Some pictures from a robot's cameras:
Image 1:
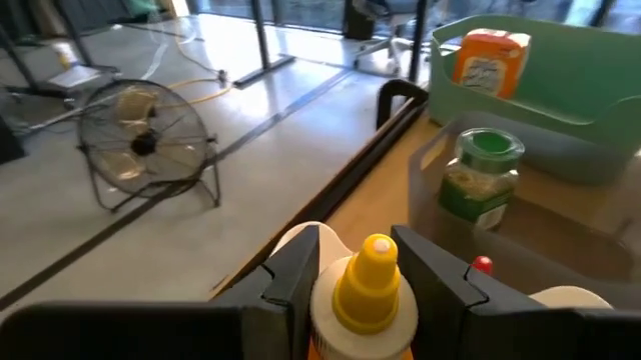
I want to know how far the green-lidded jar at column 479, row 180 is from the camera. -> approximately 24.6 cm
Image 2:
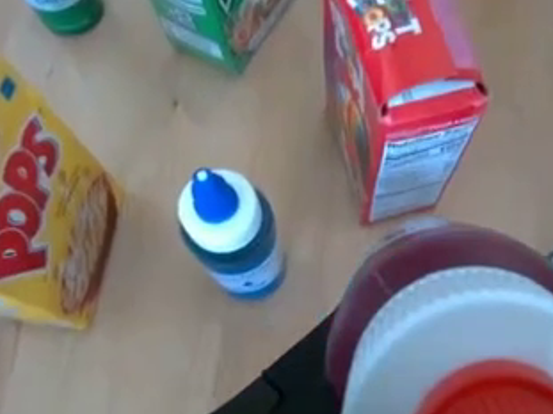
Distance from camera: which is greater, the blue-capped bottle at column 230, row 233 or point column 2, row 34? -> point column 2, row 34
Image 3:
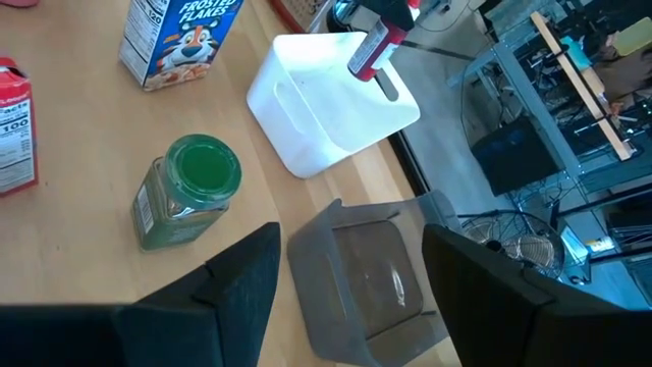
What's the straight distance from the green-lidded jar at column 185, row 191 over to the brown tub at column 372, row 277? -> approximately 25.9 cm
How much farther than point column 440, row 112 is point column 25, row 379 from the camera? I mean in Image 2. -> approximately 10.3 cm
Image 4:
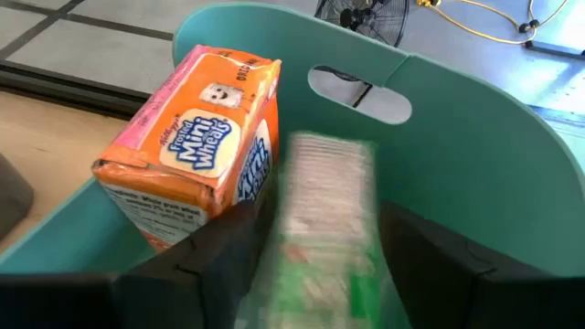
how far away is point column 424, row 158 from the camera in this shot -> approximately 16.2 cm
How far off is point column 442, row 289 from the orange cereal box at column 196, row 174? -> approximately 7.1 cm
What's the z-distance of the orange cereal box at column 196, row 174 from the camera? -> approximately 8.8 cm
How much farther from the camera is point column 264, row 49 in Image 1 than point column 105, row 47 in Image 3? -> 255.8 cm
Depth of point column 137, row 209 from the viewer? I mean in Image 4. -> approximately 9.9 cm
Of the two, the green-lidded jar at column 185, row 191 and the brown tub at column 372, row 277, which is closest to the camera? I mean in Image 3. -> the green-lidded jar
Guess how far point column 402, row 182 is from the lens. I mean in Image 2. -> approximately 24.4 cm
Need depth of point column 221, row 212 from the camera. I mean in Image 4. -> approximately 9.1 cm
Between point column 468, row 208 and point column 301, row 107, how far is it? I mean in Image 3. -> approximately 226.2 cm
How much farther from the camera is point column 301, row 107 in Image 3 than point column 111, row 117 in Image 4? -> 5.6 cm
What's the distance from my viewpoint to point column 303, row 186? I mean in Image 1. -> approximately 168.9 cm
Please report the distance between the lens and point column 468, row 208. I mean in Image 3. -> approximately 231.4 cm
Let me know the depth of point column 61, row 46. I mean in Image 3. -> approximately 27.8 cm
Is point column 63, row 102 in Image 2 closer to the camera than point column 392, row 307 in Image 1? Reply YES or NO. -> NO
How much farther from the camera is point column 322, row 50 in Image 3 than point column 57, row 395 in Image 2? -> 11.5 cm
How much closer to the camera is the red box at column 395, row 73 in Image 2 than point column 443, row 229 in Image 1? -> 8.9 cm
